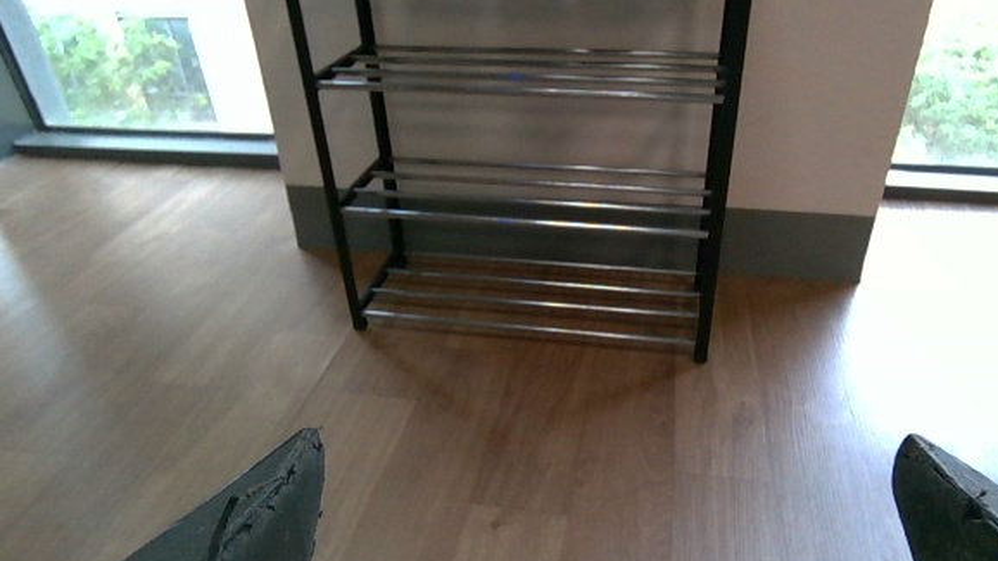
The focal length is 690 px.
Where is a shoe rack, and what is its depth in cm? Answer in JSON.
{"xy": [608, 299], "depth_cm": 108.7}
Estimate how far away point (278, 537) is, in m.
0.083
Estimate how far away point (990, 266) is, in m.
1.151
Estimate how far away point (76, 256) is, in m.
1.189
